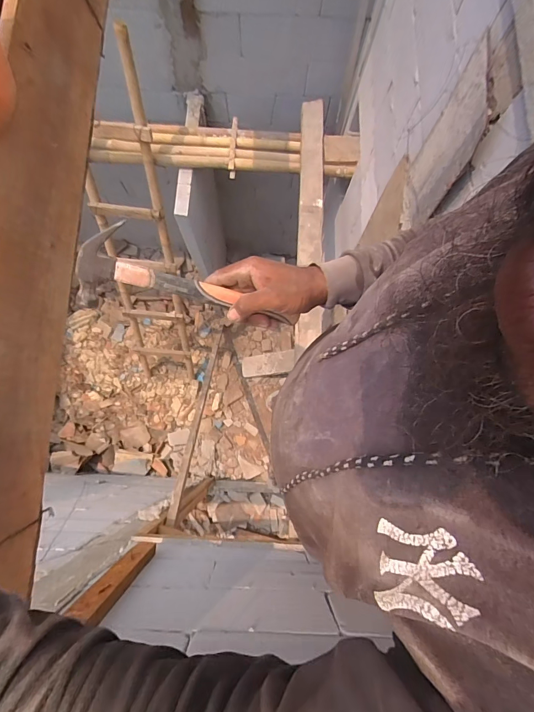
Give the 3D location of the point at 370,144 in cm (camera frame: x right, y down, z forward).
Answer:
(46.8, -96.0, 161.9)

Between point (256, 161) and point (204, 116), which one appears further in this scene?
point (204, 116)

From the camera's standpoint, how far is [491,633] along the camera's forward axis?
15.9 centimetres

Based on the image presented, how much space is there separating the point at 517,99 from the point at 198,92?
6.566 ft

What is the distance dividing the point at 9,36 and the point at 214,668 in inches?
26.77

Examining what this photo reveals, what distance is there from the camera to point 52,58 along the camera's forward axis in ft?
1.59

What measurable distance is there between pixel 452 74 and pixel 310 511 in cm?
108.9

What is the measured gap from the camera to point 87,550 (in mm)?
1183

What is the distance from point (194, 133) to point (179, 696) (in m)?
2.33

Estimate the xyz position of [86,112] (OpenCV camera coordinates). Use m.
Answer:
(-0.295, -0.398, 0.576)

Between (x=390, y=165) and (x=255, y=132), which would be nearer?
(x=390, y=165)

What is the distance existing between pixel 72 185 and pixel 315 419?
514 millimetres

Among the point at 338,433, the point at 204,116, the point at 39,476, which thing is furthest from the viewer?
the point at 204,116

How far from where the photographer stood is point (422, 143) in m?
1.07

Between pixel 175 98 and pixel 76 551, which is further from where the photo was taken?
pixel 175 98

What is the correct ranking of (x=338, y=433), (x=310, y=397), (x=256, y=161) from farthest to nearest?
(x=256, y=161) → (x=310, y=397) → (x=338, y=433)

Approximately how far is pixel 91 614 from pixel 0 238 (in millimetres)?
715

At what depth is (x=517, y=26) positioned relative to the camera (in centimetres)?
64.9

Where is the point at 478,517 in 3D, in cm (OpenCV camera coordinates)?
(10.3, 7.9, 17.6)

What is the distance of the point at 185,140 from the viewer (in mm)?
1988

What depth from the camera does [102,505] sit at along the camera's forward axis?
1.92 metres

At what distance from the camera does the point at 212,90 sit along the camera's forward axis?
211.5 centimetres

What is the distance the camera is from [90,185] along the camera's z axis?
6.897 ft
